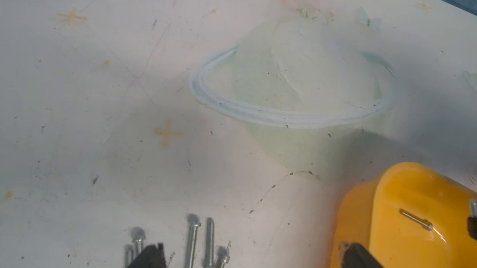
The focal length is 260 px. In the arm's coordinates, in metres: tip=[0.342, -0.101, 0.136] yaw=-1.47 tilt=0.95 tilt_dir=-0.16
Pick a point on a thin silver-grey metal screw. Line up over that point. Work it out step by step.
Thin silver-grey metal screw: at (195, 223)
Going straight down, the gripper lands at: (198, 238)
Error right in the picture ≈ -0.003 m
Error up in the picture ≈ 0.009 m
Picture right, in the arm's axes = (cos(yaw), sin(yaw)) = (cos(-1.47), sin(-1.47)) = (0.101, -0.995)
Picture up, in the arm's axes = (-sin(yaw), cos(yaw)) = (0.995, 0.101)
Move = error right × picture right + error up × picture up = -0.003 × (0.101, -0.995) + 0.009 × (0.995, 0.101) = (0.009, 0.004) m
Goal = tip + move = (0.342, -0.101) + (0.009, 0.004) = (0.351, -0.097) m
Distance to move = √(0.009² + 0.004²) = 0.010 m
Lined up already (within 0.02 m)? 0.010 < 0.02, so yes
